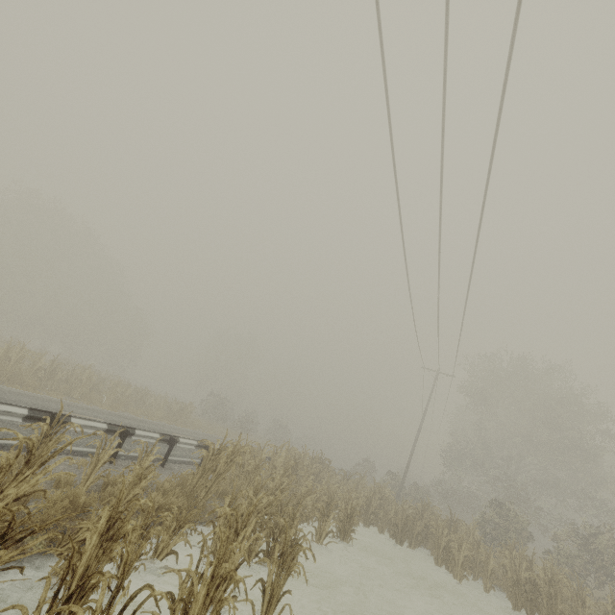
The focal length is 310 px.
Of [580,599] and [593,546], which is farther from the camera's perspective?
[593,546]

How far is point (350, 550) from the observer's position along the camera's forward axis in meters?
11.7

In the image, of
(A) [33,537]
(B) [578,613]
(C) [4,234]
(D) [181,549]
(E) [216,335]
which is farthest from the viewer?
(E) [216,335]

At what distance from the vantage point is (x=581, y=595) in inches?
392

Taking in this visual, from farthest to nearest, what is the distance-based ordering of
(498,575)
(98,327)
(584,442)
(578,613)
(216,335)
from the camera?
1. (216,335)
2. (98,327)
3. (584,442)
4. (498,575)
5. (578,613)

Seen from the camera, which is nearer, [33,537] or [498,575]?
[33,537]

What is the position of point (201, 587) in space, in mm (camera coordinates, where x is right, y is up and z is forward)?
(-1301, -3432, 3768)

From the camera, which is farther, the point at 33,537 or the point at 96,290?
the point at 96,290

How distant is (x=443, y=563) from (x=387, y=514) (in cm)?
278

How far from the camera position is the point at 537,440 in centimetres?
2488

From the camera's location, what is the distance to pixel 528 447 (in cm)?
2600

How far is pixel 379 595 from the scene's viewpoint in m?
8.80

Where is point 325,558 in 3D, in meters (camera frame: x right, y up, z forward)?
(0.58, -8.18, 10.02)

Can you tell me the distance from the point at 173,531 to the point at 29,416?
4.27 metres

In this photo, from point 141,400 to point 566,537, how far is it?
2765 centimetres

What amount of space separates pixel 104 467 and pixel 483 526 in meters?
20.0

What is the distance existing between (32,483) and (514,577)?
14.4 m

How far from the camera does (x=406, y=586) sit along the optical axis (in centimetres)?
1005

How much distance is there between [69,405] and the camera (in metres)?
12.8
